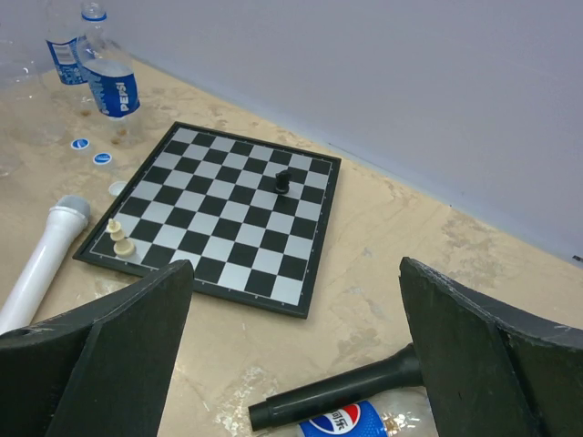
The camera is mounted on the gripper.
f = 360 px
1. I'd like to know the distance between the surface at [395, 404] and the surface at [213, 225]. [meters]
Estimated: 0.333 meters.
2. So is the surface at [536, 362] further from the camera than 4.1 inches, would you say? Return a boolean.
false
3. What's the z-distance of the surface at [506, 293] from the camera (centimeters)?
It's about 52.8 centimeters away.
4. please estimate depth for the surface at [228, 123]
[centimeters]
Close to 71.0 centimeters.
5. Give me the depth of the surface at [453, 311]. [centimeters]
Close to 9.9 centimeters.
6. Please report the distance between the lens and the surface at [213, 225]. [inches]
Its depth is about 20.5 inches.
